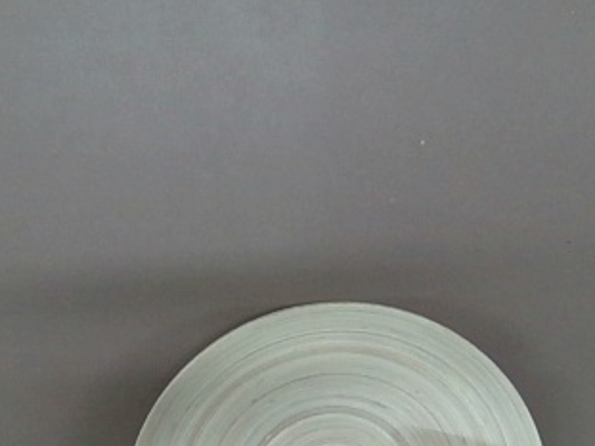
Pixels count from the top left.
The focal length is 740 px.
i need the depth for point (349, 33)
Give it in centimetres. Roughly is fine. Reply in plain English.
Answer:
The camera sees point (349, 33) at a depth of 51 centimetres.
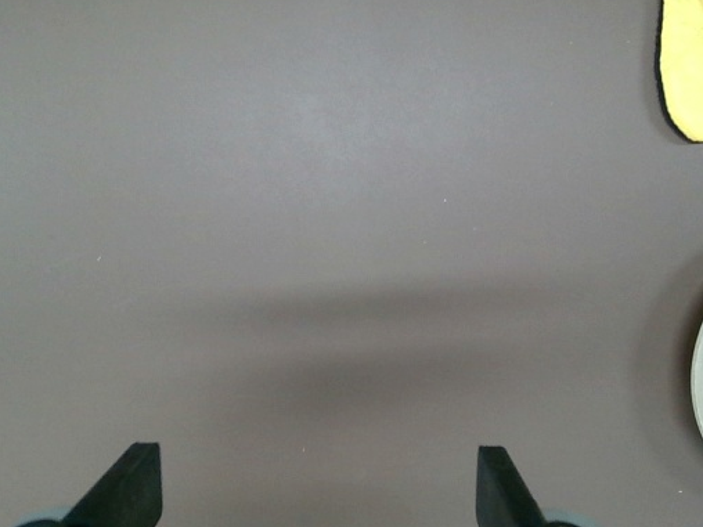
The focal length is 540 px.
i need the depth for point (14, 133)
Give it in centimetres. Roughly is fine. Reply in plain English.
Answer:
The camera sees point (14, 133) at a depth of 51 centimetres.
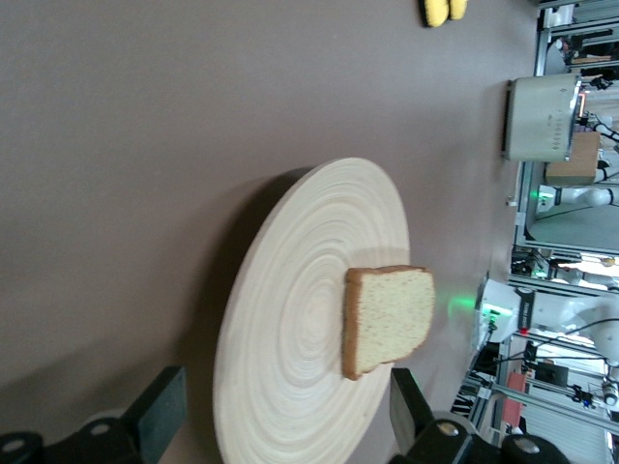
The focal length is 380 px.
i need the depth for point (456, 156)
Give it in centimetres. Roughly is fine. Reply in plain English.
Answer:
The camera sees point (456, 156) at a depth of 73 centimetres.
